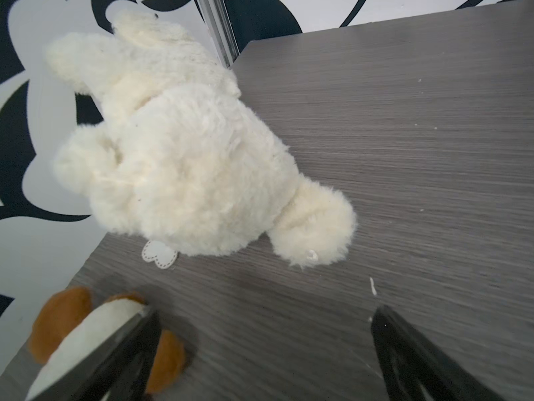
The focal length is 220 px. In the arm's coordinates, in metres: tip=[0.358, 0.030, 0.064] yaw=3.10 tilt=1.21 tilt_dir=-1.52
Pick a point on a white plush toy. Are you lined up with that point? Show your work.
White plush toy: at (185, 174)
Spot straight below the gripper: (280, 345)
Offset right in the image ≈ -0.026 m
Offset up in the image ≈ 0.052 m
Image right, in the arm's axes = (cos(yaw), sin(yaw)) = (cos(3.10), sin(3.10)) = (-0.999, 0.042)
Image up, in the arm's axes = (-sin(yaw), cos(yaw)) = (-0.042, -0.999)
Move = offset right * image right + offset up * image up = -0.026 * (-0.999, 0.042) + 0.052 * (-0.042, -0.999) = (0.024, -0.053) m
Goal = tip + move = (0.358, 0.030) + (0.024, -0.053) = (0.382, -0.023) m
Length of the move = sqrt(0.024^2 + (-0.053)^2) = 0.058 m
Lined up (within 0.02 m)? 0.058 >= 0.02, so no
